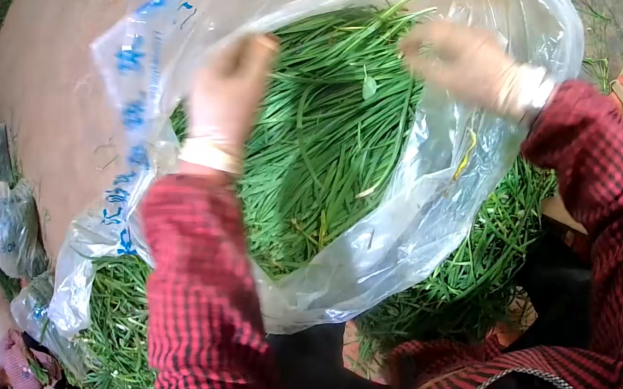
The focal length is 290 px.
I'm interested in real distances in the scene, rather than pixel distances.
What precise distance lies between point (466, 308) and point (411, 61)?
468 millimetres

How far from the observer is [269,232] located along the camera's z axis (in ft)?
1.474

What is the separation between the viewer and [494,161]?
0.309 m

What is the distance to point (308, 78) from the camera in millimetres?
398

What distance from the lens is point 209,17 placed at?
320 millimetres

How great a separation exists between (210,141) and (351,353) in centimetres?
66.6

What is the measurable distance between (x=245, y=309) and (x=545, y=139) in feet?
0.966

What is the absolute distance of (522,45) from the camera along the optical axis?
0.727 ft

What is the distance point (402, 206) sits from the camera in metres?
0.353

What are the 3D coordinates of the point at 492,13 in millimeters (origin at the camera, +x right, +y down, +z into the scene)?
(220, -234, 255)

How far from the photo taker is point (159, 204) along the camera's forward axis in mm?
203

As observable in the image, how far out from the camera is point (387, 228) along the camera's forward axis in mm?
364

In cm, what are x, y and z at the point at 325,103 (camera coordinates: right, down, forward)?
(1.8, -13.4, 41.2)

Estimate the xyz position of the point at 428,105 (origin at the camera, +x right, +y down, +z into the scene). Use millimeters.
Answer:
(155, -120, 348)

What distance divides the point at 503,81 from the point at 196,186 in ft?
0.897

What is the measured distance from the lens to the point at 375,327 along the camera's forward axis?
635 mm

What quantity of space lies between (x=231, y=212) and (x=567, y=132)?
287 mm

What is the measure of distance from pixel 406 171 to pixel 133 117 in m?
0.330
